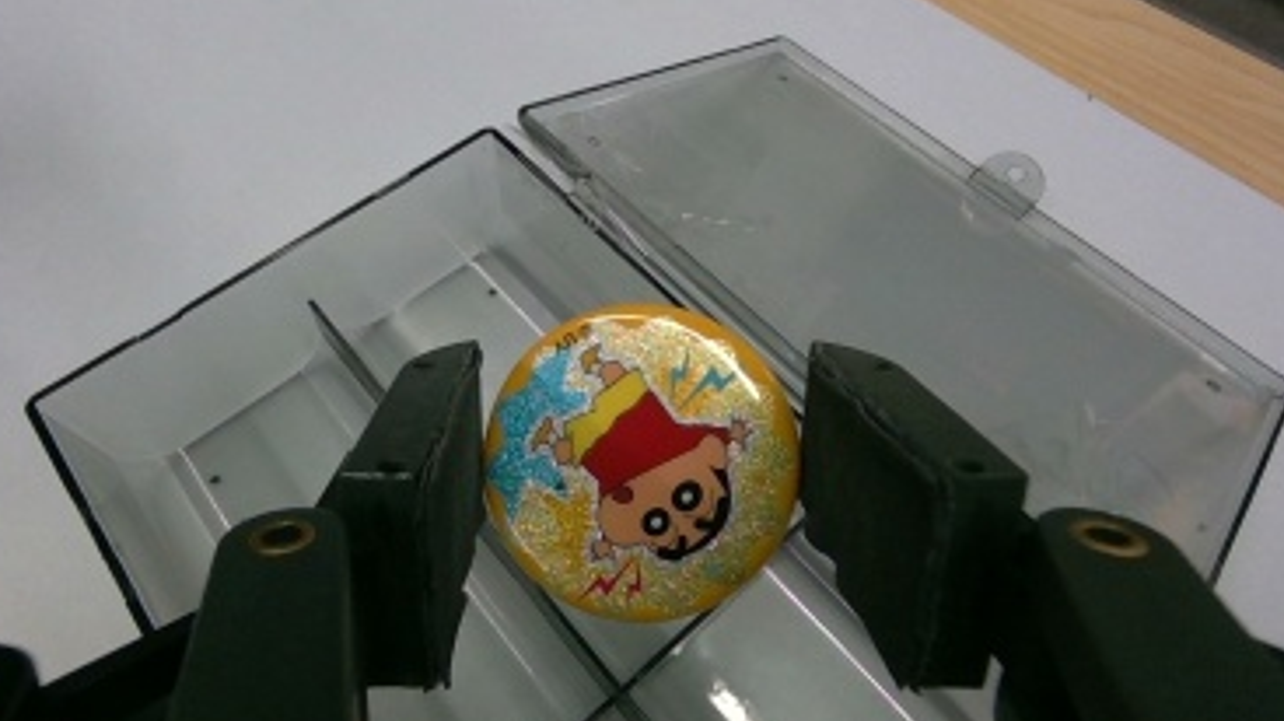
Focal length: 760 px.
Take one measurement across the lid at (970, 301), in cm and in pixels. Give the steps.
True size ~ 19.4 cm
Endpoints: (614, 85), (1257, 475)
Apparent size = sqrt((1257 - 614)**2 + (475 - 85)**2) = 752 px
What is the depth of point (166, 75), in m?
0.267
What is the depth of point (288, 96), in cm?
26.1
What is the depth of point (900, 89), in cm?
25.9
